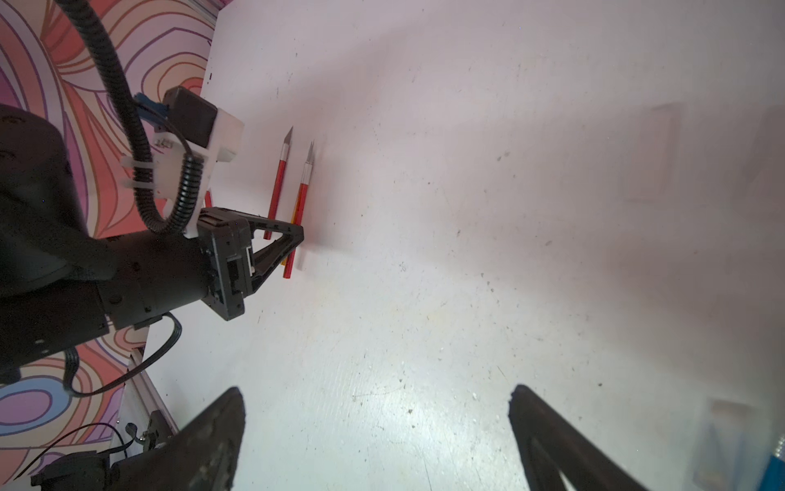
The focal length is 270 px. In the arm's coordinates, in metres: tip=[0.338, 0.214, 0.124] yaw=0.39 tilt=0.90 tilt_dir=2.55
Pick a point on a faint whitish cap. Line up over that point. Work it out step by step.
Faint whitish cap: pixel (649, 153)
Where the gripper would land: (477, 361)
Error right in the image: about 0.103 m
Error up in the image: about 0.109 m
Image right, in the arm's axes = (cos(yaw), sin(yaw)) = (cos(0.39), sin(0.39)) = (0.925, 0.380)
Image up, in the arm's axes = (-sin(yaw), cos(yaw)) = (-0.380, 0.925)
Move = error right * image right + error up * image up = 0.103 * (0.925, 0.380) + 0.109 * (-0.380, 0.925) = (0.054, 0.140) m
Target = tip + move = (0.338, 0.214) + (0.054, 0.140) = (0.392, 0.354) m
Distance to move = sqrt(0.054^2 + 0.140^2) = 0.150 m
Lined up already (within 0.02 m)? 0.150 >= 0.02, so no
